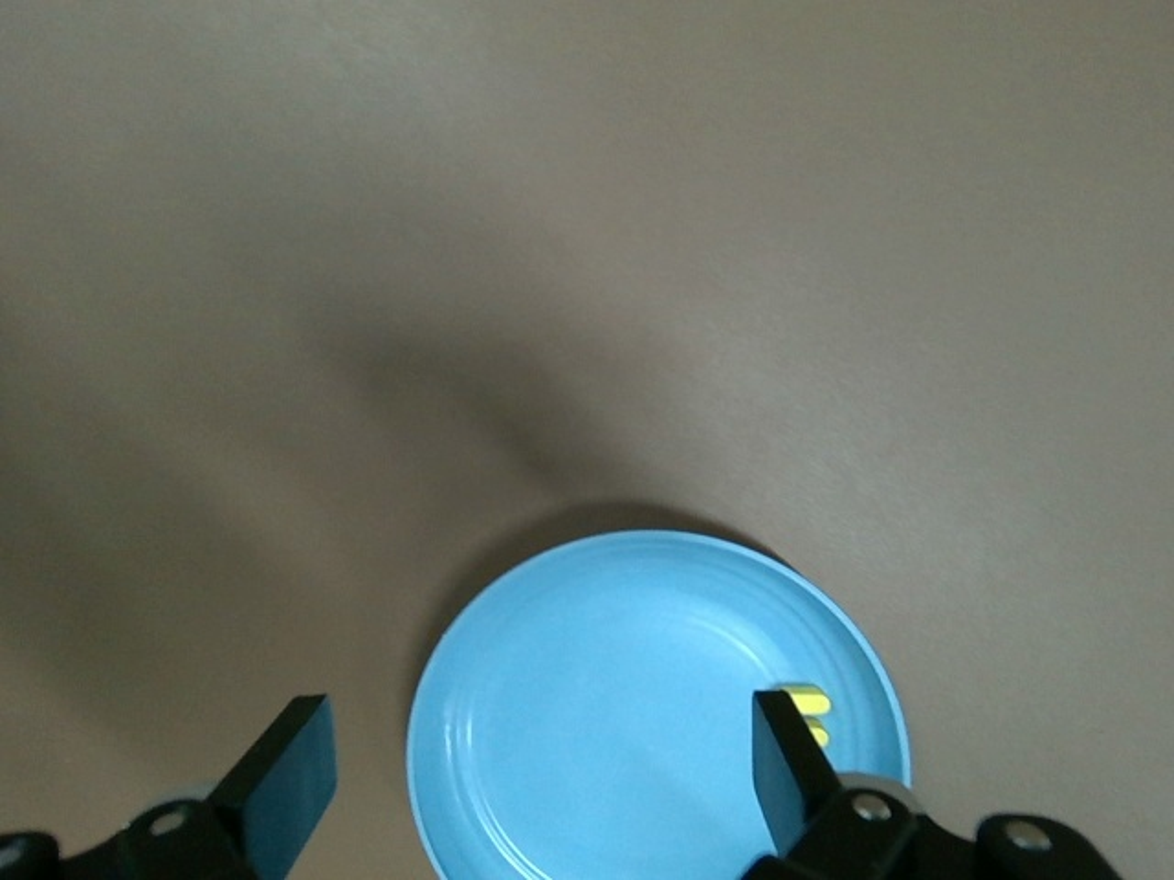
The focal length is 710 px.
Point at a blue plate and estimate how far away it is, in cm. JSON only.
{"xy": [580, 725], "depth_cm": 29.7}
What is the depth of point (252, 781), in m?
0.115
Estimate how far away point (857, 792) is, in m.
0.108
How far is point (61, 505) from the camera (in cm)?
31.3
